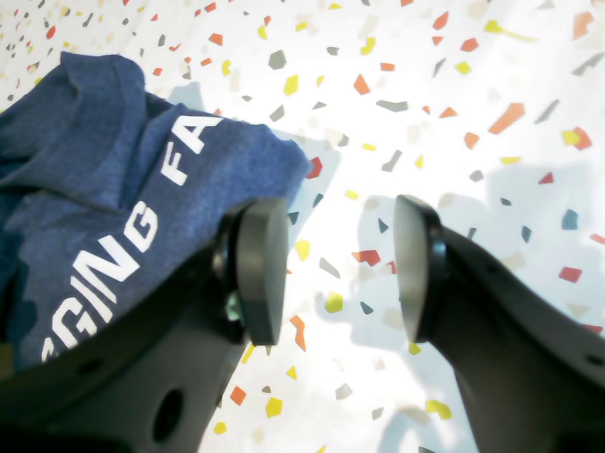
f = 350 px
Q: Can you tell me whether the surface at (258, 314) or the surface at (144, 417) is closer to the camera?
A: The surface at (144, 417).
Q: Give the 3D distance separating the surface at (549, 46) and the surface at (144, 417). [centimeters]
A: Around 23.3 cm.
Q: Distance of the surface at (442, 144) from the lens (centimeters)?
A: Around 18.5 cm.
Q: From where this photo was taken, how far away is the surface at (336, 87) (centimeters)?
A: Around 21.5 cm.
